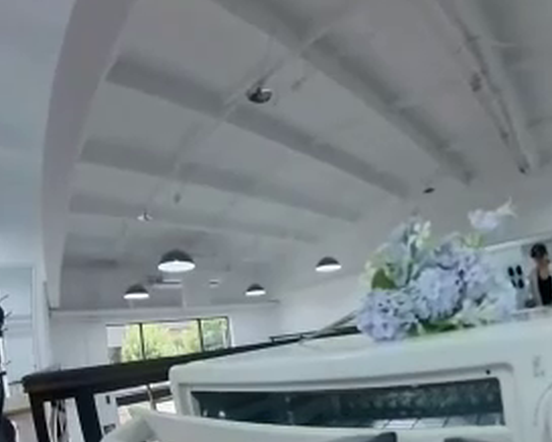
> How far back from the lens is the surface at (463, 347)? Answer in a sentence.
Its depth is about 0.14m.
> Which one is deeper in the image, the surface at (254, 331) or the surface at (447, 94)? Answer in a sentence.
The surface at (254, 331) is the farther one.
> What depth does the camera see the surface at (193, 280) at? Tell me briefly.
Somewhere near 7.32m.
